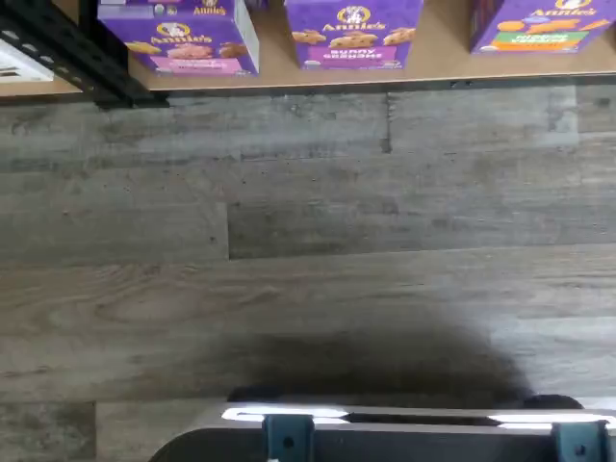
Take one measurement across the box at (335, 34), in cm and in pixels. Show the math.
True size: about 13.7 cm
Opposite edges: (292, 34), (414, 34)
Size in pixels = 414 - 292 = 122 px
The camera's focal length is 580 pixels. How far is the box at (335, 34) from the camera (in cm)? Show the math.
Distance = focal length * true size / size in pixels = 580 * 13.7 / 122 = 65.1 cm
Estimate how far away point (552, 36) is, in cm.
69.7
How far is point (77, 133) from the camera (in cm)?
86.4
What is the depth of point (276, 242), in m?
0.837
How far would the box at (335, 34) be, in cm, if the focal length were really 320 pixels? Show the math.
Distance = focal length * true size / size in pixels = 320 * 13.7 / 122 = 35.9 cm
